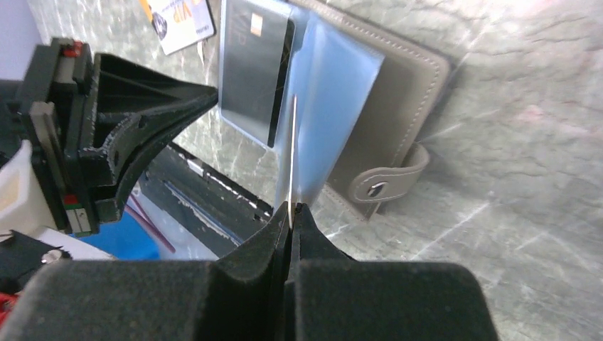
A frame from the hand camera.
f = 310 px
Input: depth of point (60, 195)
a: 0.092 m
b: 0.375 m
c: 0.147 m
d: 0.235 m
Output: c
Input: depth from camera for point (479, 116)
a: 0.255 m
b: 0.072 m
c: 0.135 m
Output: c
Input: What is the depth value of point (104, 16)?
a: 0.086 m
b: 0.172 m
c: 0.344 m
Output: c
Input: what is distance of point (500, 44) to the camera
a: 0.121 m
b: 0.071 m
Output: a
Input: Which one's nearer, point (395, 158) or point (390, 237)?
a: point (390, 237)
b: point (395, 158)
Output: b
